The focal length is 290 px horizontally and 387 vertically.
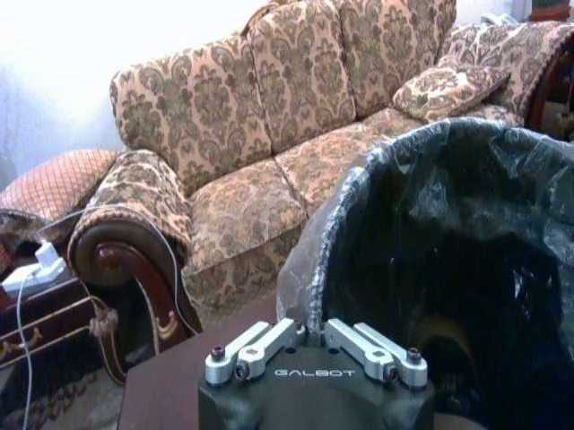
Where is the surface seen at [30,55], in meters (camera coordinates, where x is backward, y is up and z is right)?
(-1.509, 0.635, -1.351)

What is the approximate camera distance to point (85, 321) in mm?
1191

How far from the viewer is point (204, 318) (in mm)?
1208

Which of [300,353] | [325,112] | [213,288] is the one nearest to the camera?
[300,353]

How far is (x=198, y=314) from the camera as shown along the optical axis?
1.20 m

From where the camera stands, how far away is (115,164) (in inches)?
55.51

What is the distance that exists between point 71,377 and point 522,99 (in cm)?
236.0

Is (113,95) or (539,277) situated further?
(113,95)

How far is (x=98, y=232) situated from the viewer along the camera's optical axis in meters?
1.01

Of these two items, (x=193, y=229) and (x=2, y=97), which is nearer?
(x=193, y=229)

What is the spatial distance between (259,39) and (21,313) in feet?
4.60

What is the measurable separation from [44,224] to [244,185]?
86.7 centimetres

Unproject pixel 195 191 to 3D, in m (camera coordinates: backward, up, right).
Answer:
(-1.569, 0.110, -0.513)

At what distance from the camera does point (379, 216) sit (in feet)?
0.90

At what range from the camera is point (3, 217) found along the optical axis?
1.31 m

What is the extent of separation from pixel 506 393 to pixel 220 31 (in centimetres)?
185.5

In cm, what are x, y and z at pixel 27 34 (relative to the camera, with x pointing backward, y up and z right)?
(-148.0, 70.4, -134.2)

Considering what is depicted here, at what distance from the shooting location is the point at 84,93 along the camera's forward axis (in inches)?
63.88

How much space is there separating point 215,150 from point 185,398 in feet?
3.65

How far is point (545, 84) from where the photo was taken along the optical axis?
1.33m

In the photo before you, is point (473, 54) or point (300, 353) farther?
point (473, 54)

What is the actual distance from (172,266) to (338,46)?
1.26 metres

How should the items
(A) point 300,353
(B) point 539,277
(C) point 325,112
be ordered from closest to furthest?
(A) point 300,353 < (B) point 539,277 < (C) point 325,112
